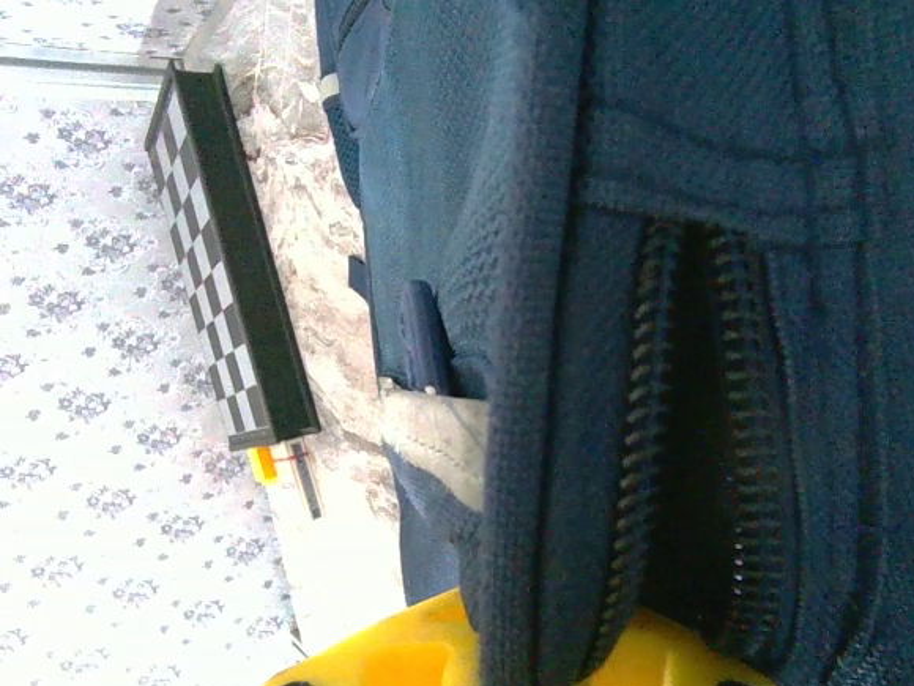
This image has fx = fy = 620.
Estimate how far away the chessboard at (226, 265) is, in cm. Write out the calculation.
Physical size ≈ 35.2 cm
Opposite edges: (171, 66), (275, 441)
Apparent size = sqrt((275 - 171)^2 + (441 - 66)^2) = 389 px
Depth = focal length * physical size / apparent size = 620 * 35.2 / 389 = 56.1 cm
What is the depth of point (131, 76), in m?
0.678
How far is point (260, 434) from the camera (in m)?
0.593
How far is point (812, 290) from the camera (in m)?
0.063
